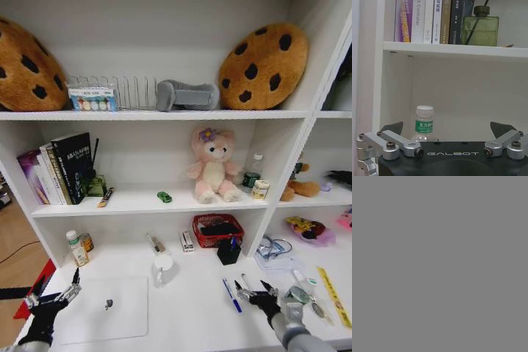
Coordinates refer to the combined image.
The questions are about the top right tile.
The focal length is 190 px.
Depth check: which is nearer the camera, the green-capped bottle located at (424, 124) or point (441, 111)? green-capped bottle located at (424, 124)
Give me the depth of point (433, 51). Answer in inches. 15.2
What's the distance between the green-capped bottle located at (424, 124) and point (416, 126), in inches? 0.9
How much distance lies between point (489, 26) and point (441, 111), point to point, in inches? 12.3
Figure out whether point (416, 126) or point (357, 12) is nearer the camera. point (416, 126)
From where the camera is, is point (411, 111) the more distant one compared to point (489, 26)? Yes.
